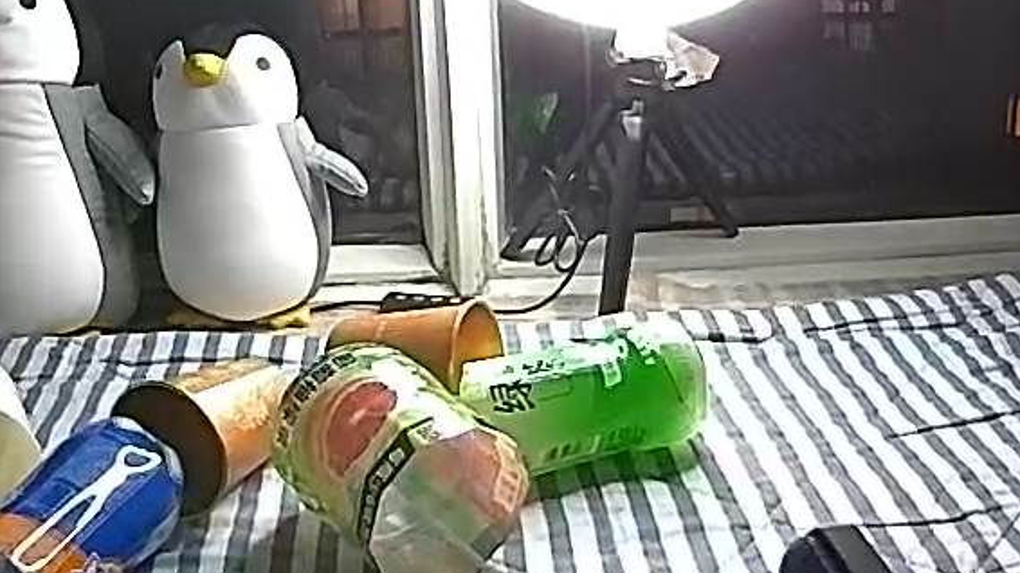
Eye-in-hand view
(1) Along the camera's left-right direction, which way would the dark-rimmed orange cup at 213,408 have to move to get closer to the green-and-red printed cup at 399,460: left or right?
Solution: right
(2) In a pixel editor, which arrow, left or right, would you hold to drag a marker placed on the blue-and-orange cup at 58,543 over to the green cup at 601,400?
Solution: right
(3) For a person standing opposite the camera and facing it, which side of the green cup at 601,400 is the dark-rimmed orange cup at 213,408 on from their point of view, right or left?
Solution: right
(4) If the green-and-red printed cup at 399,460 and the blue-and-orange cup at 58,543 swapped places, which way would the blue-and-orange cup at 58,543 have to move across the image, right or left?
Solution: right
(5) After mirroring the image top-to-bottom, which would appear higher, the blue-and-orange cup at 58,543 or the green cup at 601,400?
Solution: the blue-and-orange cup
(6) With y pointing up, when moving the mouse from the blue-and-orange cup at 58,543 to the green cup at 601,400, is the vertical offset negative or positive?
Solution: positive
